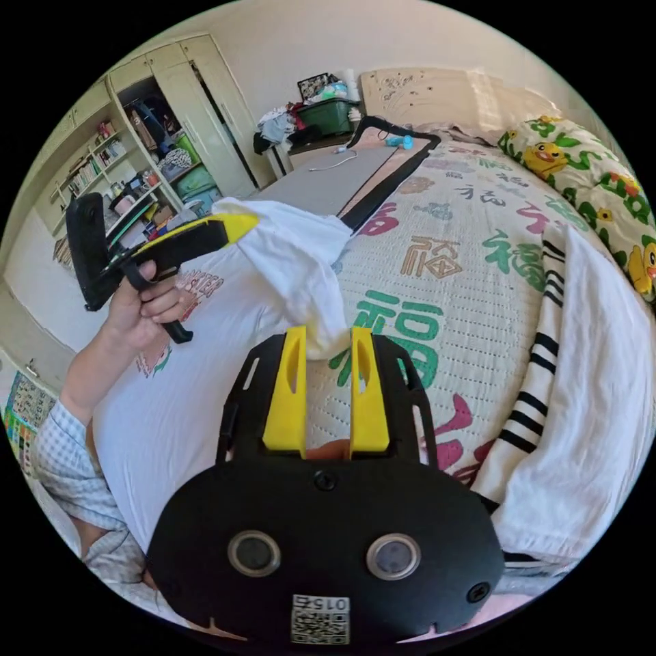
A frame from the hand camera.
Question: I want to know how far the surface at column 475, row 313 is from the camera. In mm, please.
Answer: 159 millimetres from the camera.

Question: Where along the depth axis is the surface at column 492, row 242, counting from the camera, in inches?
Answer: The surface at column 492, row 242 sits about 7.7 inches away.

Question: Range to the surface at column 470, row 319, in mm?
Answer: 159 millimetres from the camera.

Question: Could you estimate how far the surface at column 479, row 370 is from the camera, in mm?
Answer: The surface at column 479, row 370 sits about 134 millimetres away.

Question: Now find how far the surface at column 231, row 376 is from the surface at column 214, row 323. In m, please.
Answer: 0.101 metres

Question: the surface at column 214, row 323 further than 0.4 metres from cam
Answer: no

